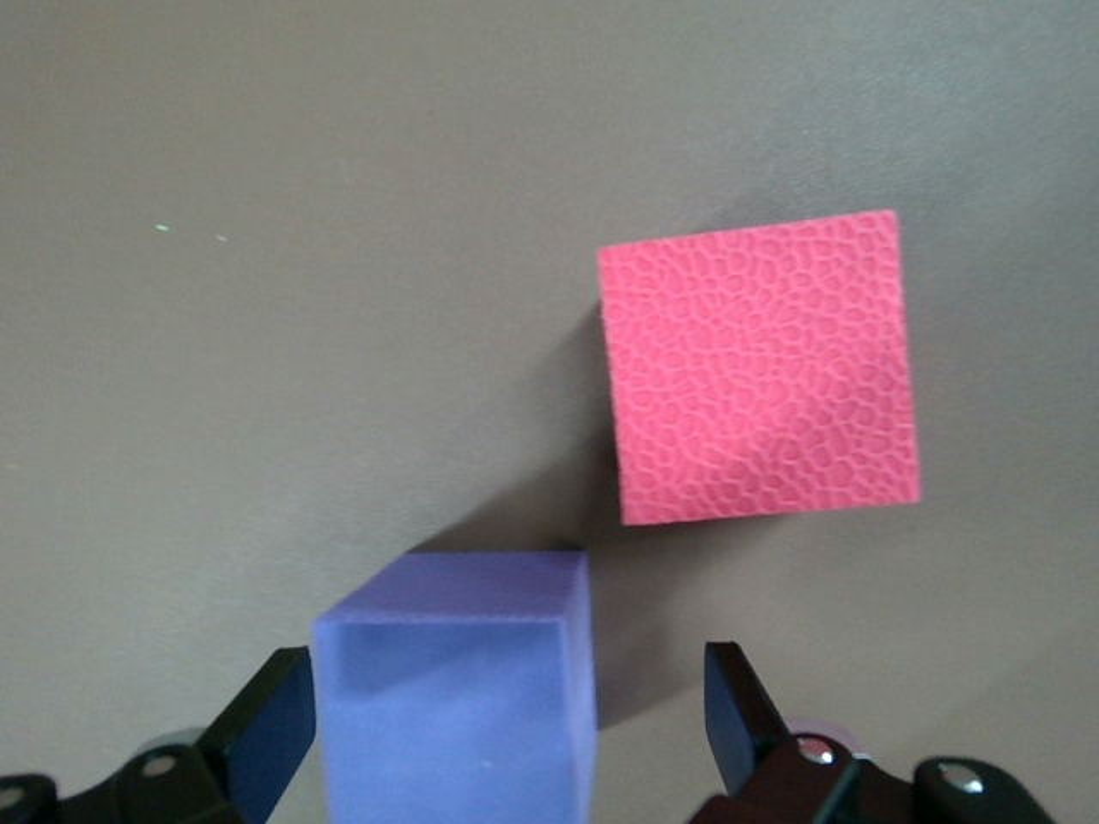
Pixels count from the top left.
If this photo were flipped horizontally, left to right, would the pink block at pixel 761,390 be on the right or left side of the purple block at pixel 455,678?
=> left
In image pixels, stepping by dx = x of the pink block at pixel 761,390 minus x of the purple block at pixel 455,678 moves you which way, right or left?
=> right
